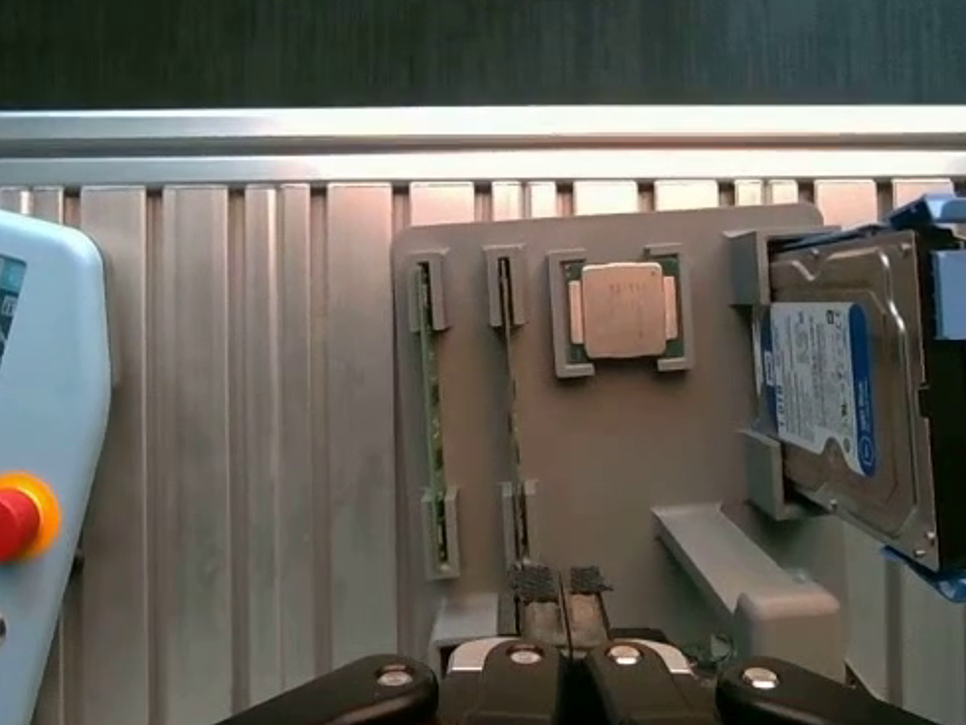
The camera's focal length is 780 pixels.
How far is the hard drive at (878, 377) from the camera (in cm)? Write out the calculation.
True span ≈ 10.1 cm
Endpoints: (872, 234), (885, 542)
Span in pixels = √((885 − 872)² + (542 − 234)²) = 308 px
Depth = focal length × true span / span in pixels = 780 × 10.1 / 308 = 25.6 cm
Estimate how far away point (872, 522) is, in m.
0.26
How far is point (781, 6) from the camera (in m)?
1.27
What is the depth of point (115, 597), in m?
0.37
